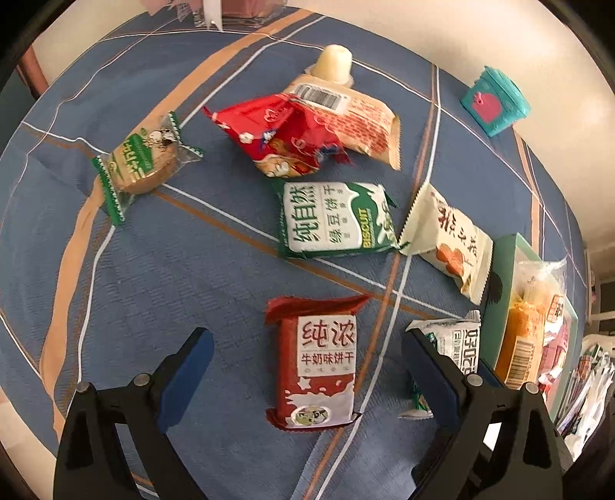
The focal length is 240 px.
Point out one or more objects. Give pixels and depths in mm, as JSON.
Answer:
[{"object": "red crinkled bag", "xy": [284, 139], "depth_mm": 107}, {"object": "beige pack", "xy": [361, 115], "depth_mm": 134}, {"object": "cream pack", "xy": [450, 242], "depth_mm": 145}, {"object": "jelly cup", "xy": [334, 64], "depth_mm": 153}, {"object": "green biscuit pack", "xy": [334, 219], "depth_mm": 125}, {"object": "red milk-biscuit pack", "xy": [319, 362], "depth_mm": 111}]

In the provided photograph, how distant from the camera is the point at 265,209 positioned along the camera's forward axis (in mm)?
144

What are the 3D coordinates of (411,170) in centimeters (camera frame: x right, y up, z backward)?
(8.6, 7.7, -17.1)

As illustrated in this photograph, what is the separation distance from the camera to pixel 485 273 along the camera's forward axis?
15.3 cm

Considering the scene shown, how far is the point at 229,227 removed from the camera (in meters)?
0.138

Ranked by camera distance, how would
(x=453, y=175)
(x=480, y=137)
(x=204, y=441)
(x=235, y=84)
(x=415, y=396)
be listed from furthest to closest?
(x=480, y=137) → (x=453, y=175) → (x=235, y=84) → (x=415, y=396) → (x=204, y=441)

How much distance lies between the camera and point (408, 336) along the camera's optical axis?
102mm

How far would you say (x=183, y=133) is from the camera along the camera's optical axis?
14.2cm

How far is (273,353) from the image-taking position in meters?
0.129

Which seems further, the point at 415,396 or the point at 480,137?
the point at 480,137

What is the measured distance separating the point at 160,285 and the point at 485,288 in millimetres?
253

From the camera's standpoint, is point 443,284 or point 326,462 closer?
point 326,462

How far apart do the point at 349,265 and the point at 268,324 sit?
0.062 metres

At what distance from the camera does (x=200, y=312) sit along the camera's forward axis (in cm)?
12.5

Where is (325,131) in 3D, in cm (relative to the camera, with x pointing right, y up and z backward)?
(0.9, 6.2, -9.8)

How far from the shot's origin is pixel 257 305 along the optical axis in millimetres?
133

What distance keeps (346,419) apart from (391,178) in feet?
0.547

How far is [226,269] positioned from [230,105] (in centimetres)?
13.5
